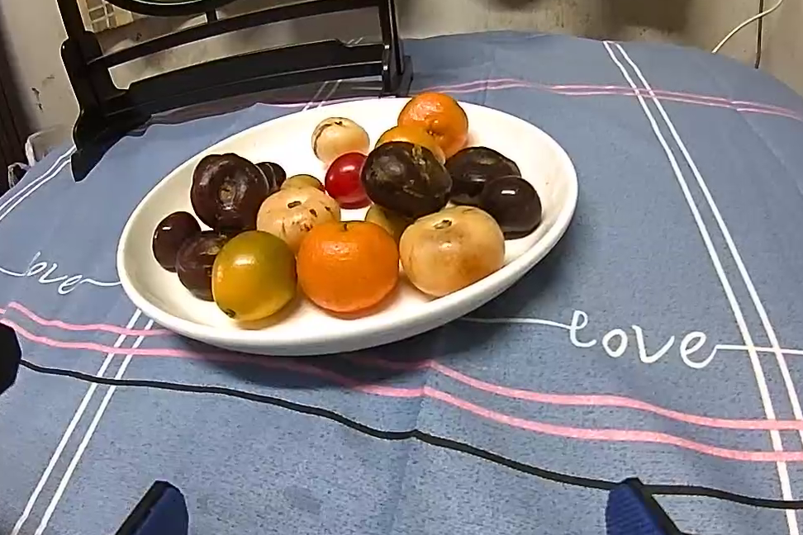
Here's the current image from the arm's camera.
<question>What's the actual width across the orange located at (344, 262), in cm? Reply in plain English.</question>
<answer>The real width of the orange located at (344, 262) is roughly 4.3 cm.</answer>
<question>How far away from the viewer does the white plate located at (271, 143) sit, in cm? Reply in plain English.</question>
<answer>The range from the camera to the white plate located at (271, 143) is 34.2 cm.</answer>
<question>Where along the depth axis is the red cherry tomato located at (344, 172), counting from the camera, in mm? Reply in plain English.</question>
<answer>Measured from the camera, the red cherry tomato located at (344, 172) is 277 mm away.</answer>
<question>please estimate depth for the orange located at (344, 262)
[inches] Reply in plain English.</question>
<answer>In this image, the depth of the orange located at (344, 262) is roughly 8.1 in.</answer>
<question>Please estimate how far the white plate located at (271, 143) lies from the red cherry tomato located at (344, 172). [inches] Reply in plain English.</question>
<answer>Going straight from the white plate located at (271, 143) to the red cherry tomato located at (344, 172) covers 4.0 in.</answer>
